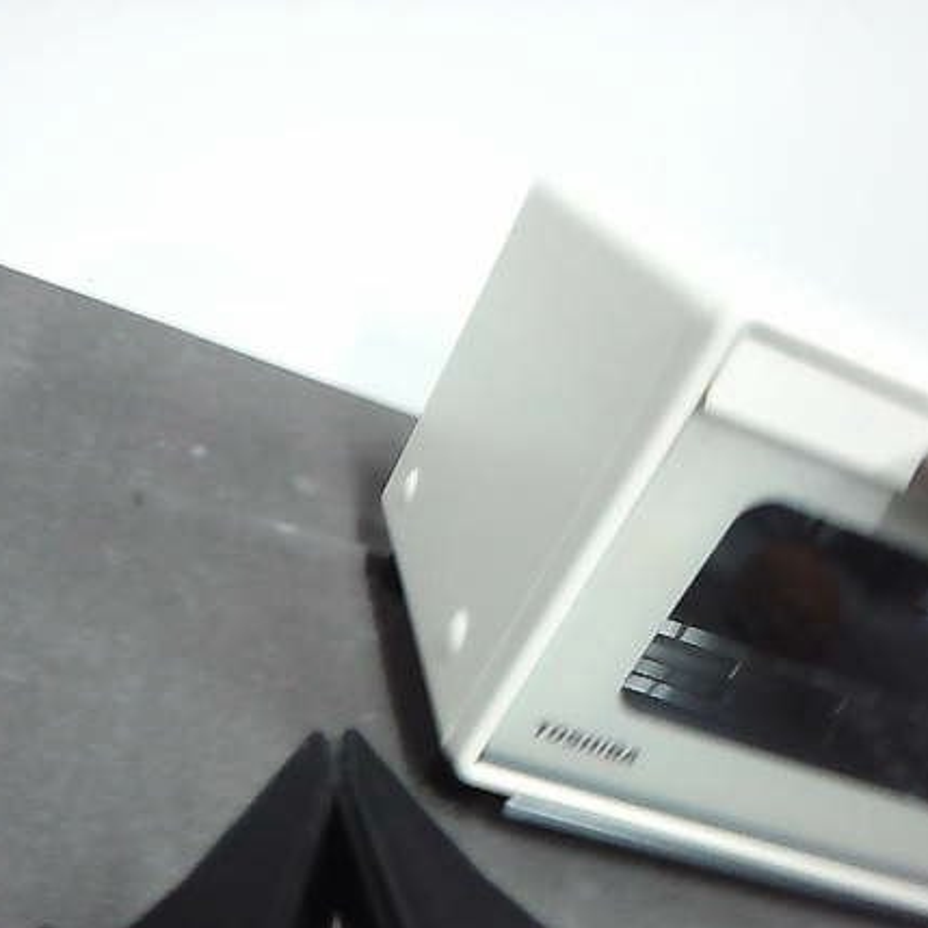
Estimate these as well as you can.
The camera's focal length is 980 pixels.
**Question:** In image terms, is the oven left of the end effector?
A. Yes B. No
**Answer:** B.

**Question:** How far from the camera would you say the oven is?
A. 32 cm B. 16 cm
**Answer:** A.

